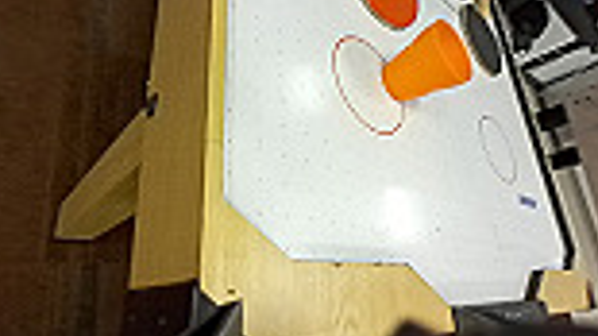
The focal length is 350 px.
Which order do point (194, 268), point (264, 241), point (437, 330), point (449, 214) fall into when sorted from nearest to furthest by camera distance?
point (194, 268)
point (264, 241)
point (437, 330)
point (449, 214)

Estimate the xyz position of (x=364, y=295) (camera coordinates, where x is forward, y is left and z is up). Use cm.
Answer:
(30.6, -5.7, -11.1)

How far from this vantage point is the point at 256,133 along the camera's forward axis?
28.4cm

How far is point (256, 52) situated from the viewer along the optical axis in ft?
1.019

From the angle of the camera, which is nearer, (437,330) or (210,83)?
(210,83)

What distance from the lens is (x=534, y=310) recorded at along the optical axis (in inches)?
19.97

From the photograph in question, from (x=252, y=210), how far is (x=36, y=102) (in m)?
0.876

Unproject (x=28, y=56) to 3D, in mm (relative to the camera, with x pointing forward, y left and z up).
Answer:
(873, 685, 284)

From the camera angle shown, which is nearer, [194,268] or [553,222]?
[194,268]

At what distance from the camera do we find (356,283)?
0.997 feet

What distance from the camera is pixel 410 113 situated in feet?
1.507

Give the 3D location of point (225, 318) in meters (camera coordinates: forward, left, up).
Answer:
(0.110, 0.023, -0.047)

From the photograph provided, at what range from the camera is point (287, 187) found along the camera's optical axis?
0.951ft

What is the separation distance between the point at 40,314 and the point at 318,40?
0.816m

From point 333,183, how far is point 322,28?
0.177 meters

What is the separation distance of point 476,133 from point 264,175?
449mm

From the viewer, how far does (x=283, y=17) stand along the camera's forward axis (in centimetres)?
34.7

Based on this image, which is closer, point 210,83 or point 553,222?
point 210,83

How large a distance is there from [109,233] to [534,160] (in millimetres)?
992

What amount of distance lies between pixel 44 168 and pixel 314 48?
78.4 cm

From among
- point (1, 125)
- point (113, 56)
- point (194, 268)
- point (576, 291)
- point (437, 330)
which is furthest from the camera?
point (113, 56)

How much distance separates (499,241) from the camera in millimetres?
533

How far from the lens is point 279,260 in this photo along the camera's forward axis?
25.9cm
